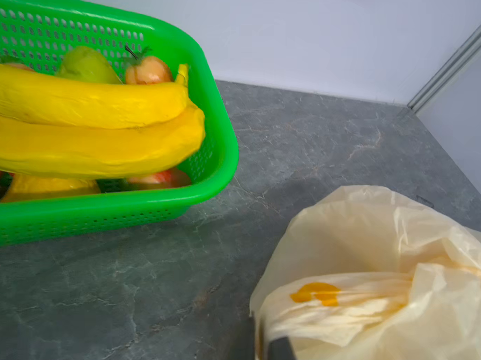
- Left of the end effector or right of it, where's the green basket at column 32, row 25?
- Going by the photo, left.
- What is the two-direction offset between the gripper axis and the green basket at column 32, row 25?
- You'd move 24.2 centimetres to the left and 13.0 centimetres up.
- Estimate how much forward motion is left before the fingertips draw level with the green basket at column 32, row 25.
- 25.1 centimetres more.
